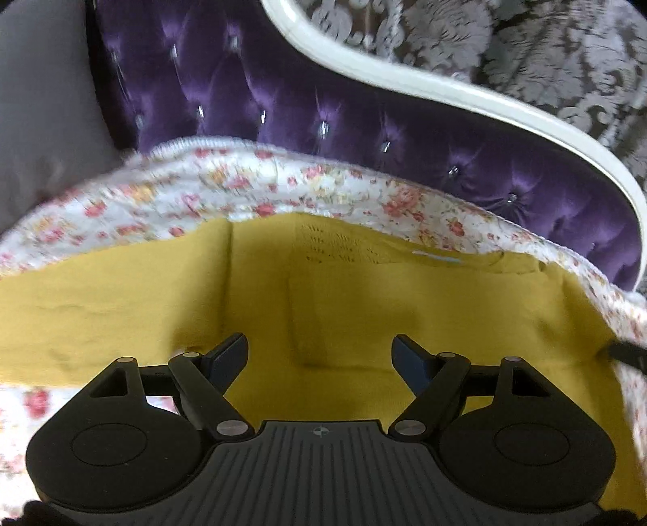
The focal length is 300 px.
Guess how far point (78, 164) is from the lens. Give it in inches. 10.4
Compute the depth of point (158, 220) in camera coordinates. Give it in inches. 10.3
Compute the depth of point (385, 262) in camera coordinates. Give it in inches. 10.3
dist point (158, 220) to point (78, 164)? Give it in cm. 16.2
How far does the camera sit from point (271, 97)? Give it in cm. 38.0
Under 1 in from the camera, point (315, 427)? No
